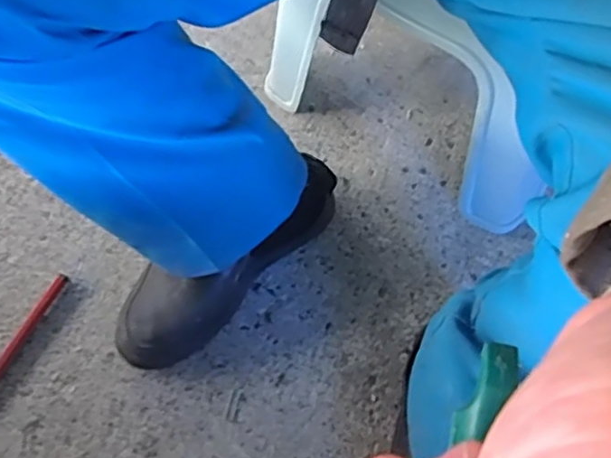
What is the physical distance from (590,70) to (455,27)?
1.012 feet

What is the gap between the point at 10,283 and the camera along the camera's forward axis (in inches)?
27.68

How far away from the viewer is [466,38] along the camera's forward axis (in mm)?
583

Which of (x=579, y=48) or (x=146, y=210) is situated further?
(x=146, y=210)

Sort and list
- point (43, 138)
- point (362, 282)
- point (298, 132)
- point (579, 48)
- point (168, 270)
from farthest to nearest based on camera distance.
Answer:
1. point (298, 132)
2. point (362, 282)
3. point (168, 270)
4. point (43, 138)
5. point (579, 48)

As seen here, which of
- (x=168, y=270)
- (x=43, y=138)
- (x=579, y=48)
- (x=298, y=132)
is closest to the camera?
(x=579, y=48)

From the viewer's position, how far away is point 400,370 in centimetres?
66.7

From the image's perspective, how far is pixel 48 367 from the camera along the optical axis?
0.668 m

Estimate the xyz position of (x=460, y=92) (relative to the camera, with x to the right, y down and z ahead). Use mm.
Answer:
(195, -171, 817)

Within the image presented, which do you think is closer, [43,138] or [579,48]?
[579,48]

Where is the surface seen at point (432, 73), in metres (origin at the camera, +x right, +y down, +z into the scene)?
(0.163, -0.200, 0.836)

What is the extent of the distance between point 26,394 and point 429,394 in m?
0.389

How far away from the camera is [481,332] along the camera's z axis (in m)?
0.472

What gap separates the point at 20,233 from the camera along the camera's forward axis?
0.729 metres

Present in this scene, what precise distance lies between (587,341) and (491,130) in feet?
1.852

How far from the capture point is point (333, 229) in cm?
73.6

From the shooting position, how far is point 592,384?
0.080 metres

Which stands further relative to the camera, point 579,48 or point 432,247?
point 432,247

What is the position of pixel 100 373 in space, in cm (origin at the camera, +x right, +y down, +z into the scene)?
(-20.0, 14.1, 66.4)

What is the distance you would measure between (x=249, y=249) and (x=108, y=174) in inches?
5.87

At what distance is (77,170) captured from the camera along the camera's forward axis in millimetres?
518

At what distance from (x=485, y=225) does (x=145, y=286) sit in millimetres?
370

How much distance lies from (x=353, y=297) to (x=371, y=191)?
13.2 cm
